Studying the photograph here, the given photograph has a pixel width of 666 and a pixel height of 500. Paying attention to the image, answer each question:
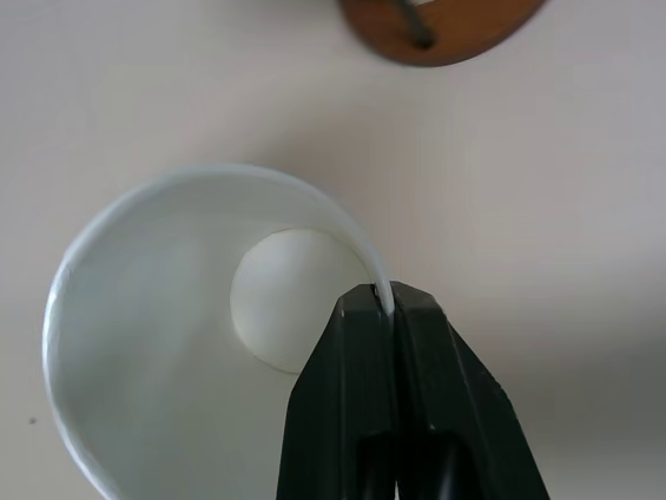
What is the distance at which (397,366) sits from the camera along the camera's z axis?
71 millimetres

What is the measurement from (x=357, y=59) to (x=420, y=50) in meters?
0.03

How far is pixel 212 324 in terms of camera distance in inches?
5.59

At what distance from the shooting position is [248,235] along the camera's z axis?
13.9 cm

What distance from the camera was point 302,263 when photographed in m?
0.14

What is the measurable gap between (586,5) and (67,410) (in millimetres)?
222

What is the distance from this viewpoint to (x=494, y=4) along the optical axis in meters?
0.19

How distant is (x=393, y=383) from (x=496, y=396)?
0.01 m

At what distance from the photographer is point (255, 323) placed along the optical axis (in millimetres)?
149

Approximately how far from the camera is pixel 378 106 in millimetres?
219

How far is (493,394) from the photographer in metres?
0.06

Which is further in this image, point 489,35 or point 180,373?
point 489,35

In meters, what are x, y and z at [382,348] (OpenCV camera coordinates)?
(0.008, 0.015, 0.070)

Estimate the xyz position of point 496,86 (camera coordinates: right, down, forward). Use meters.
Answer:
(0.070, -0.070, 0.200)

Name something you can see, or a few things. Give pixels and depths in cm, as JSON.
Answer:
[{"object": "white-rimmed paper cup", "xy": [177, 354], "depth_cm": 12.6}]

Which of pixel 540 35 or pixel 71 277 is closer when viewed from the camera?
pixel 71 277
